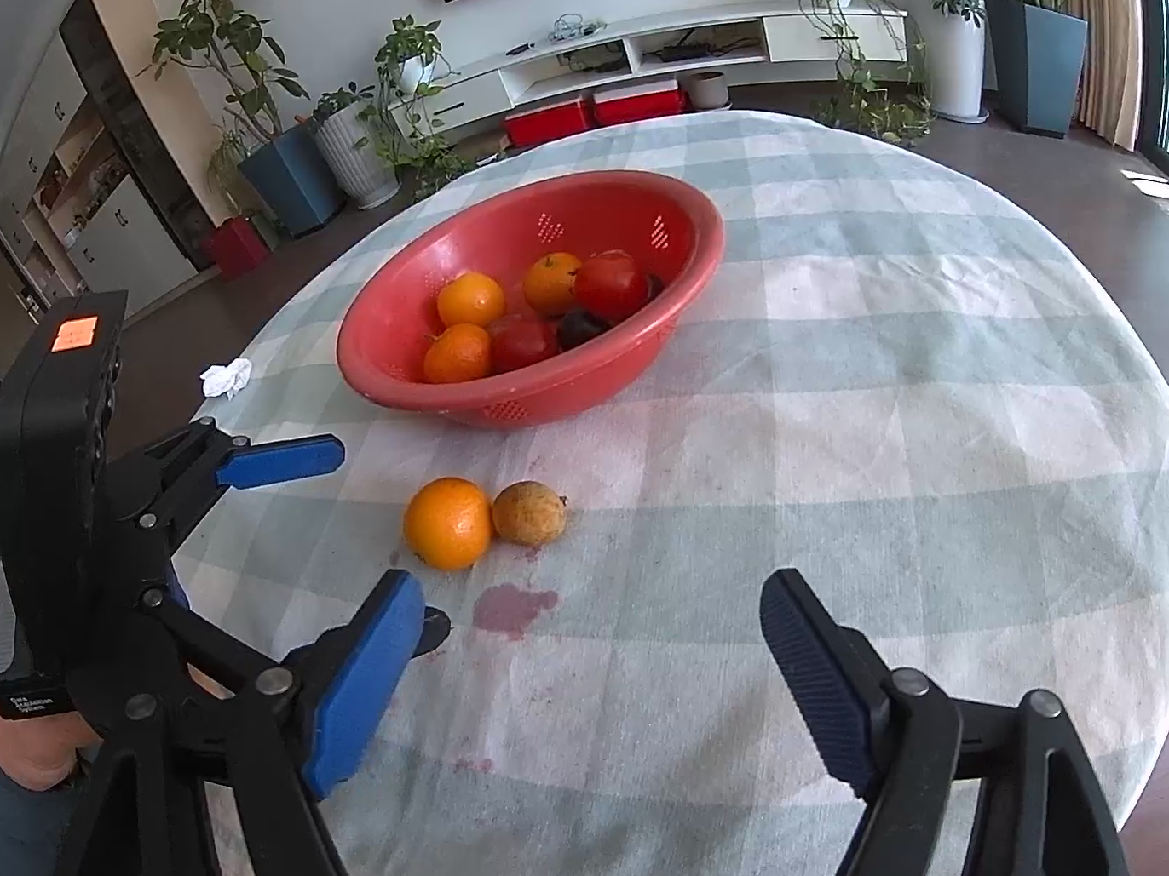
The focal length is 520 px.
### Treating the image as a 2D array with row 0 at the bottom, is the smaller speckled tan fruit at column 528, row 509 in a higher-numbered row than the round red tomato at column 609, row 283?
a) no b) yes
a) no

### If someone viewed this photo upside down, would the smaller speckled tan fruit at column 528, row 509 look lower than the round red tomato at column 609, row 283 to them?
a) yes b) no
b) no

